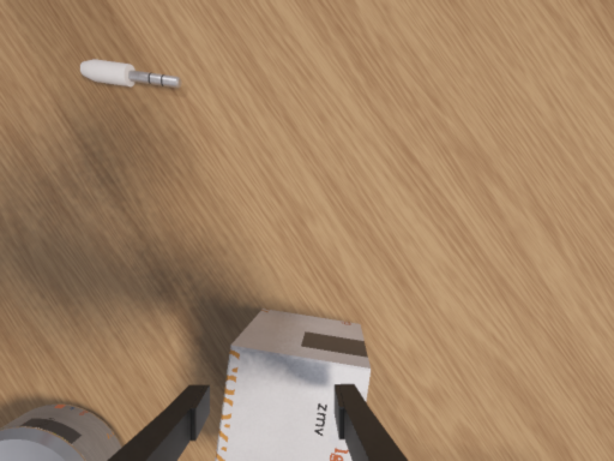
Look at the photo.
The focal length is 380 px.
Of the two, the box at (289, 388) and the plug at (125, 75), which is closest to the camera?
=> box
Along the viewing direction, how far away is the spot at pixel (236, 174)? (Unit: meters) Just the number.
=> 0.224
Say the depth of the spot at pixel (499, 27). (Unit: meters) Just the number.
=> 0.211
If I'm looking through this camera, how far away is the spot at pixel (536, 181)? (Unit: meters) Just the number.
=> 0.211
